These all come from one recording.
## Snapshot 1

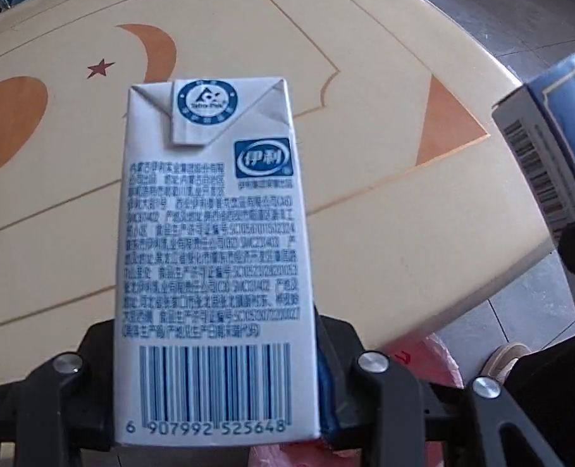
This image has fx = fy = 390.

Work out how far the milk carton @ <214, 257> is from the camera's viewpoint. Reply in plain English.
About 7.6 cm.
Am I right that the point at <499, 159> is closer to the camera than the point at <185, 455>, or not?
Yes.
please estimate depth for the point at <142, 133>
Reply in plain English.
8.1 cm or so.
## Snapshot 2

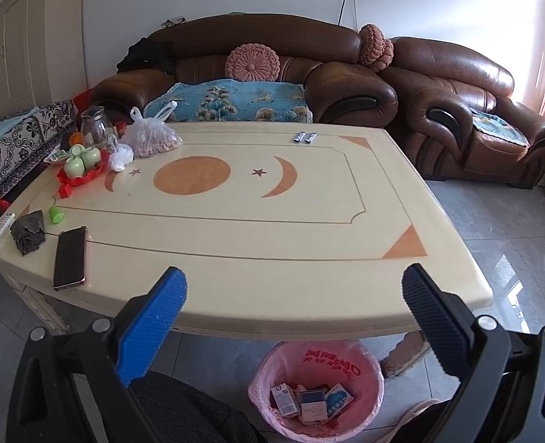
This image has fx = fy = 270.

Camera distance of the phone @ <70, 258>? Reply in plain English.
About 42.0 cm.
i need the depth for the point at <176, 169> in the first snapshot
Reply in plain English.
That's 7.9 cm.
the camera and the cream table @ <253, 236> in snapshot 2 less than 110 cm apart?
Yes.
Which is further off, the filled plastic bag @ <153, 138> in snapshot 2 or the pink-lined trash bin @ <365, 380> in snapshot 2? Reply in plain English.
I'd go with the filled plastic bag.
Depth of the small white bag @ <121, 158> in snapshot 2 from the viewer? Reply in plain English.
The depth is 67.9 cm.
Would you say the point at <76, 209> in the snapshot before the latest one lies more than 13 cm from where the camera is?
Yes.
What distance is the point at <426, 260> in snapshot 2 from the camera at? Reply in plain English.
It's about 45.3 cm away.
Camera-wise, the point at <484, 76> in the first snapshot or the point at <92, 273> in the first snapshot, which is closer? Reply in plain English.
The point at <92, 273> in the first snapshot sits closer.
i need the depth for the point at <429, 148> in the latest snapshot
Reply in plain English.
137.8 cm from the camera.
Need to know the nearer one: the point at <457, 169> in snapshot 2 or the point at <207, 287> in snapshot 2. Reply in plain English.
Pretty sure it's the point at <207, 287> in snapshot 2.
